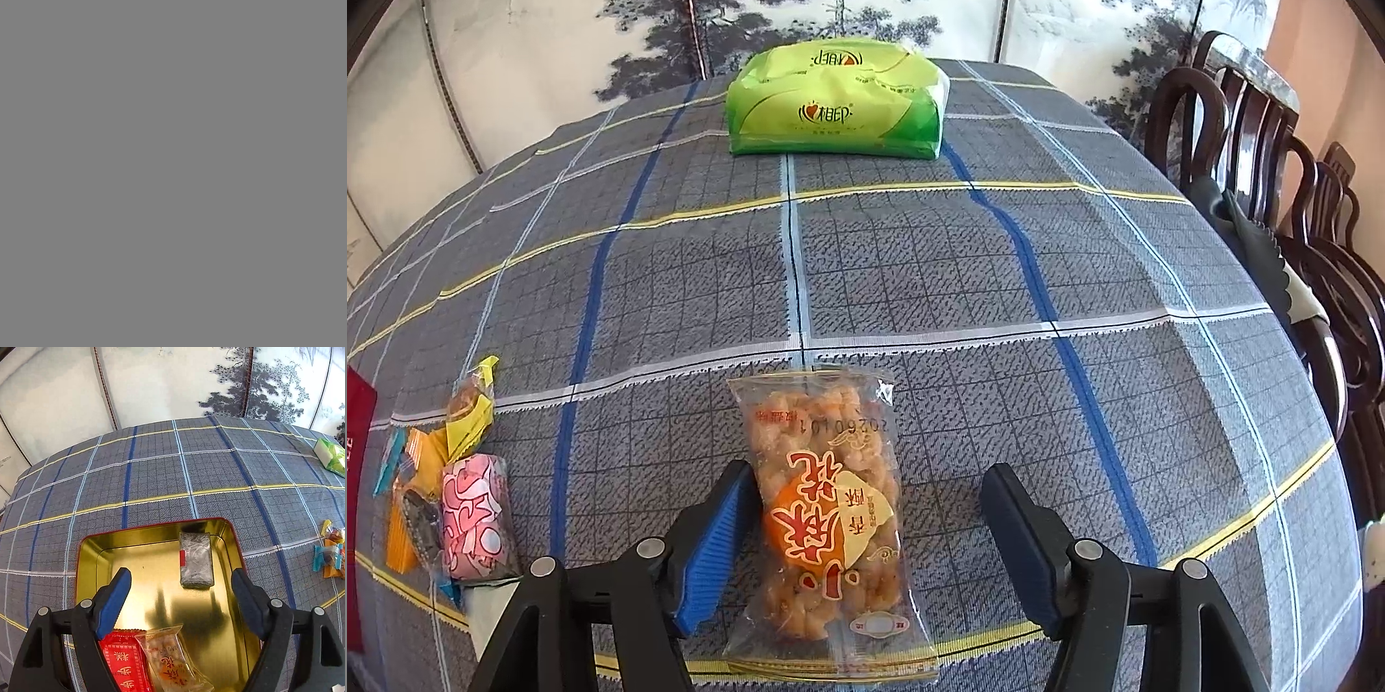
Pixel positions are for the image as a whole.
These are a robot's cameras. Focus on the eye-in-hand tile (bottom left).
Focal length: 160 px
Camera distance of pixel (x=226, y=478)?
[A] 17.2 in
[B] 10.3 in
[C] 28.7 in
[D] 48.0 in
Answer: [B]
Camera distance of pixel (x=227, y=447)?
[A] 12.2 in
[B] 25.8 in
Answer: [A]
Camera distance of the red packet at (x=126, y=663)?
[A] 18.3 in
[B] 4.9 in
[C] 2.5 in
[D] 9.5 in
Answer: [B]
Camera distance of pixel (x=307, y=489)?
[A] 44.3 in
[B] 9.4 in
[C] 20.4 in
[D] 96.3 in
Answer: [B]
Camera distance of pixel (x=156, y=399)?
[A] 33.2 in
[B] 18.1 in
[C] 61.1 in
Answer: [B]
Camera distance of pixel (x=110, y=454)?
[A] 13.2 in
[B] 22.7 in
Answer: [A]
